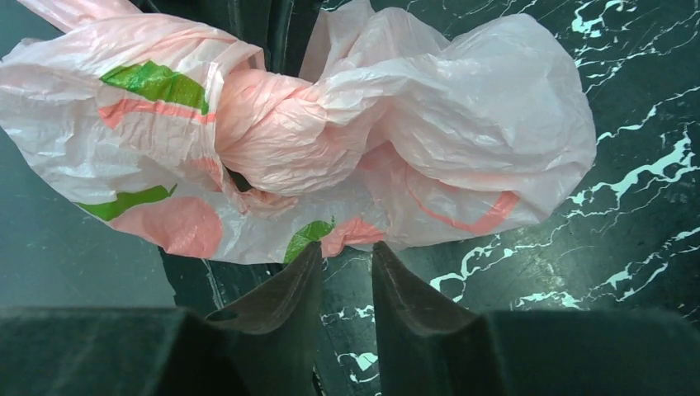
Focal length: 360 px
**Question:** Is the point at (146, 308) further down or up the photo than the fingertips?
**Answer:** down

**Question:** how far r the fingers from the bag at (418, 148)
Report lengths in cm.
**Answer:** 5.2 cm

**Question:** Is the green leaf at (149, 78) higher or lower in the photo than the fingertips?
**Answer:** higher

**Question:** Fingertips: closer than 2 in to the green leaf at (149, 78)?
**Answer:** no

